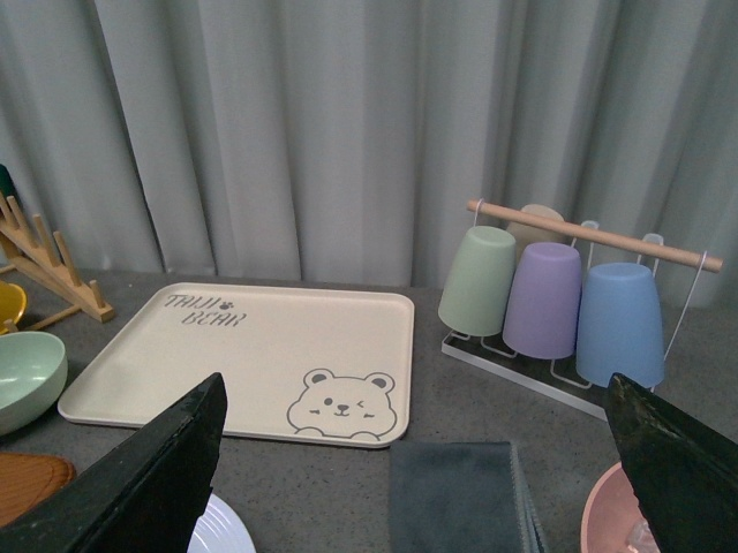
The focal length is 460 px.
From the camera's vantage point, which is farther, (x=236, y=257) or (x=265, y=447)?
(x=236, y=257)

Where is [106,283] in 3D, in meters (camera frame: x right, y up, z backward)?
(-0.414, -0.002, -0.718)

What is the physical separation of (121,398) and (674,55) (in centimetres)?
73.9

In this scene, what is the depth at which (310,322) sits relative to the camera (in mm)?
628

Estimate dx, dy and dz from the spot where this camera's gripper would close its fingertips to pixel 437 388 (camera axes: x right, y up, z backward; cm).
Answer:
(6.8, -9.6, -41.3)

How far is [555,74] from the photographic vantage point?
1.866 ft

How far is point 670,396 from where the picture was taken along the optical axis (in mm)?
502

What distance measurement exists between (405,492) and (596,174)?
0.508 m

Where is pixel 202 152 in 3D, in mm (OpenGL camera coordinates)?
(-238, 186, -652)

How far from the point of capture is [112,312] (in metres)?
0.640

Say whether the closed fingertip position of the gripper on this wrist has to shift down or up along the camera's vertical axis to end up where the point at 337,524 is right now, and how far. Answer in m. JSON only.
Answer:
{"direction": "down", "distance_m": 0.177}

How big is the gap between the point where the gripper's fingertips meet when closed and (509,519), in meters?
0.334

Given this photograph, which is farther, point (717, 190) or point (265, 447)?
point (717, 190)

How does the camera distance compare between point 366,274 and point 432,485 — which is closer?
point 432,485

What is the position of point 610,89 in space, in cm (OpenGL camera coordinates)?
(31.2, 25.1, -58.9)

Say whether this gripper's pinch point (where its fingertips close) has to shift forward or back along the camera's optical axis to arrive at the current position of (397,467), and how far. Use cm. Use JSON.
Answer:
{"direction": "forward", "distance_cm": 31.5}

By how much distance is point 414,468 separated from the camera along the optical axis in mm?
412

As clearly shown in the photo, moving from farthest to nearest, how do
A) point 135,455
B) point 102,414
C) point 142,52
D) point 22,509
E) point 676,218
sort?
point 676,218, point 142,52, point 102,414, point 22,509, point 135,455

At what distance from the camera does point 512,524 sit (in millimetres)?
365

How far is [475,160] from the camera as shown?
0.610 m

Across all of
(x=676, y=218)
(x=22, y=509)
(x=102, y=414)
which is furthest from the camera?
(x=676, y=218)

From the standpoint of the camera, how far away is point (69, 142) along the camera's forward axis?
0.631 meters

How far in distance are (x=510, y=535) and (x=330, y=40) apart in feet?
1.782

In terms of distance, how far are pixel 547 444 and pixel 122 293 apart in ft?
2.032

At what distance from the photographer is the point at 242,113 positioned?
59.2 cm

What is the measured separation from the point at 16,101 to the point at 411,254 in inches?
23.43

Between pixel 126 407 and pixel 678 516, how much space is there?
52.6cm
